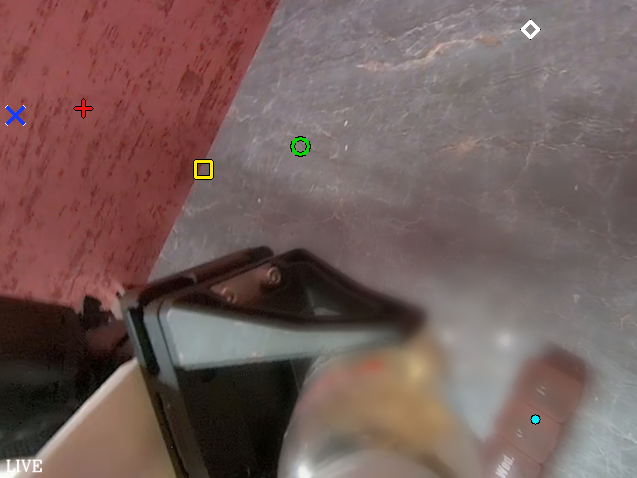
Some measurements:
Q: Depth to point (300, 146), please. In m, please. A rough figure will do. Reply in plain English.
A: It's 0.57 m away.
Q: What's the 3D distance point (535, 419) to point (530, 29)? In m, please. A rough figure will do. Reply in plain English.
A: Looks like 0.31 m.
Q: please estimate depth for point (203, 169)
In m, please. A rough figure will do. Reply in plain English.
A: Looks like 0.69 m.
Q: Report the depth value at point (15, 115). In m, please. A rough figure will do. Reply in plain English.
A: About 0.61 m from the camera.
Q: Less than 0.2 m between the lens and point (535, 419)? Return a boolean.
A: false
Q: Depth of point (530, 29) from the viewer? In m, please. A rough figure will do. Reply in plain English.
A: Looks like 0.40 m.
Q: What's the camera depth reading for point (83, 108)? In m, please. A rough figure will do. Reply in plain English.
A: Looks like 0.65 m.
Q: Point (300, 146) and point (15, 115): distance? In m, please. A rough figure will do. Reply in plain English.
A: Just about 0.35 m.
